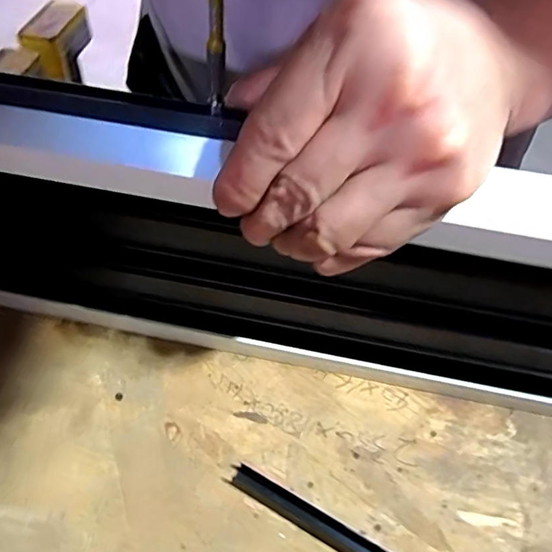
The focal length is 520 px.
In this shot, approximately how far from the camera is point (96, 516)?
0.26 meters

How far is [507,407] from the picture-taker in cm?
30.2

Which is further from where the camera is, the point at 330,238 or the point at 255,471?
the point at 255,471

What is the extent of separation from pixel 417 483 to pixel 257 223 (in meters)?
0.17

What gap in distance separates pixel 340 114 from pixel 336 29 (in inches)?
0.97

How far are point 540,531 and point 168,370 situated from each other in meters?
0.22

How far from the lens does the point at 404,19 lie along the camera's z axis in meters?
0.15

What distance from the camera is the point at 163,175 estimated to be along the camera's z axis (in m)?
0.22

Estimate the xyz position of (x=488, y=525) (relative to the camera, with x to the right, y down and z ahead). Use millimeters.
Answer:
(109, 129, 266)

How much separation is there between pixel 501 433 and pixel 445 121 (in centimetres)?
20.3

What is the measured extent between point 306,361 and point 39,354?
161 mm

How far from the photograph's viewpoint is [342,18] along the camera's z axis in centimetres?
15.8

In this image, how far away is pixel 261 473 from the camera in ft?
0.90

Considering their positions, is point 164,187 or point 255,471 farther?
point 255,471

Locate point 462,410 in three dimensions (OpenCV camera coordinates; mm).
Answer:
(109, 79, 303)

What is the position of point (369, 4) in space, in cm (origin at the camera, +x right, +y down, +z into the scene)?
(2.7, -8.0, 15.4)

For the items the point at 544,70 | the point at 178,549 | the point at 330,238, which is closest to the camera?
the point at 330,238

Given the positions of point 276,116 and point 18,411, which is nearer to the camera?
point 276,116

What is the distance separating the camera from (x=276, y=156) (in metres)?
0.18

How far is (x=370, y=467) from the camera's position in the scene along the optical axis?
279 millimetres

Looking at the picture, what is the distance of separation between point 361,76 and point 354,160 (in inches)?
1.06

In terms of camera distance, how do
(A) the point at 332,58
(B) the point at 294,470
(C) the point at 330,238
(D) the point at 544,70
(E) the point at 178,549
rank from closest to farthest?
(A) the point at 332,58 → (C) the point at 330,238 → (D) the point at 544,70 → (E) the point at 178,549 → (B) the point at 294,470

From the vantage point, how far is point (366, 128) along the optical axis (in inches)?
6.58
